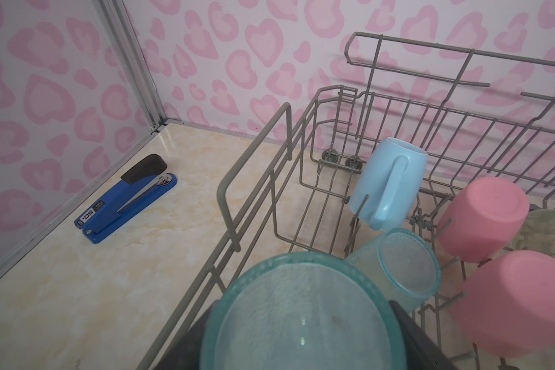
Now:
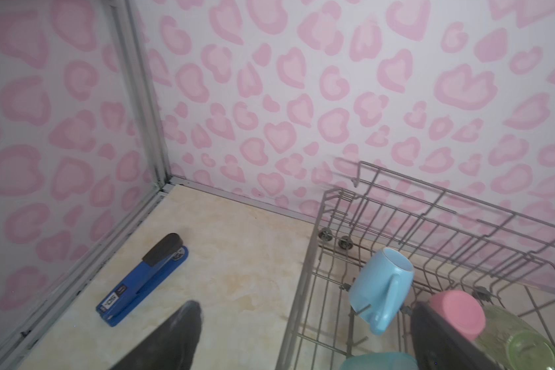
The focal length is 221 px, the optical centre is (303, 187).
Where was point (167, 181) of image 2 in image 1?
[162, 123]
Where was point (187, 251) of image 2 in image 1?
[175, 179]
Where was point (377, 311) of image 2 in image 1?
[377, 206]
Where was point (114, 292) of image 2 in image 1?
[91, 207]
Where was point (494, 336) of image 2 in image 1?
[545, 238]
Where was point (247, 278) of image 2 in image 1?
[239, 202]
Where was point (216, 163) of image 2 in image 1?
[206, 94]
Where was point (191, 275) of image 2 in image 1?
[178, 200]
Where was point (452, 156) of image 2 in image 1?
[485, 26]
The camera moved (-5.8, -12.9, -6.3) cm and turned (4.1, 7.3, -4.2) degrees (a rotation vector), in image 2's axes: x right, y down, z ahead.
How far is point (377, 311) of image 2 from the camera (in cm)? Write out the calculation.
Match in image 1: (377, 206)
Lens distortion: small, but non-square pixels can throw off triangulation
Depth by eye ≈ 33.0 cm
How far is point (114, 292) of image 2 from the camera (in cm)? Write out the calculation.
Match in image 1: (91, 207)
Lens distortion: small, but non-square pixels can throw off triangulation
Depth by eye ≈ 34.8 cm
